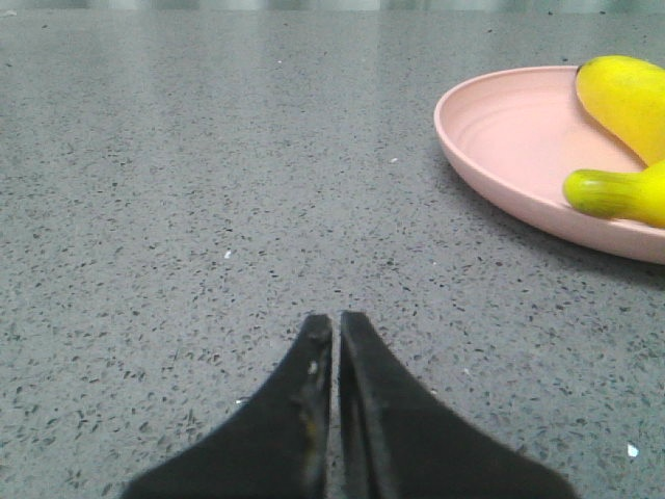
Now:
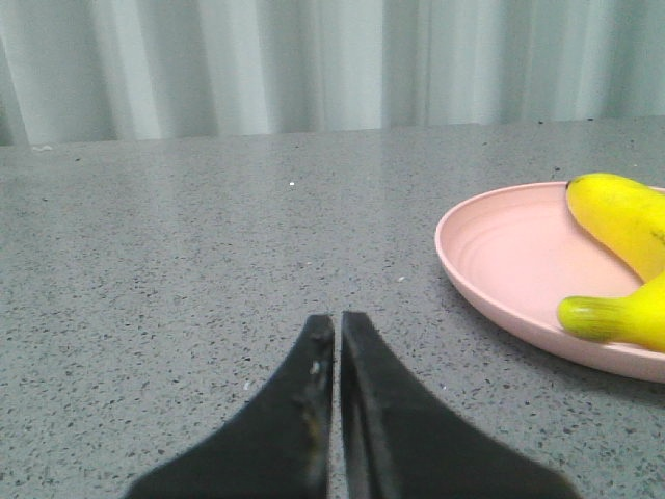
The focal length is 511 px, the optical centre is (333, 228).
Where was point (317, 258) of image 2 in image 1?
[305, 136]
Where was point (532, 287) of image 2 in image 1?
[532, 172]
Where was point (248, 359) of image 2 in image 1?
[230, 229]
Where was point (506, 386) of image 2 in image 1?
[499, 263]
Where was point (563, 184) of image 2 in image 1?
[573, 68]
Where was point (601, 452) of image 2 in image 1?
[592, 328]
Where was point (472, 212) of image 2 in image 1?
[474, 93]
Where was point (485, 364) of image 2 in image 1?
[478, 243]
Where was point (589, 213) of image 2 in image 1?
[600, 97]
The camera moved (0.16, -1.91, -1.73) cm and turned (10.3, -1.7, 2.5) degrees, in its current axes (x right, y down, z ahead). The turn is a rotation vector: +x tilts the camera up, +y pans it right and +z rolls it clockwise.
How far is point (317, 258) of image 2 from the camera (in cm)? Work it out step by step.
In image 1: (305, 136)
Lens distortion: small
Without the rotation = (305, 136) rotated by (-10.3, 1.7, -2.5) degrees = (319, 230)
Parallax in y = 230 - 258 = -28 px
Pixels from centre = 230 - 228 = 2 px
Depth = (focal length × move down - pixels from centre × move ahead) / parallax = (511 × (-1.91) - 2 × (-1.73)) / (-28) = (-976.01 - (-3.46)) / (-28) = -972.55 / (-28) = 34.7 cm
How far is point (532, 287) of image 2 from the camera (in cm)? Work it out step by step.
In image 1: (532, 172)
Lens distortion: small
Without the rotation = (532, 172) rotated by (-10.3, 1.7, -2.5) degrees = (548, 255)
Parallax in y = 255 - 287 = -32 px
Pixels from centre = 255 - 228 = 27 px
Depth = (focal length × move down - pixels from centre × move ahead) / parallax = (511 × (-1.91) - 27 × (-1.73)) / (-32) = (-976.01 - (-46.71)) / (-32) = -929.3 / (-32) = 29.0 cm
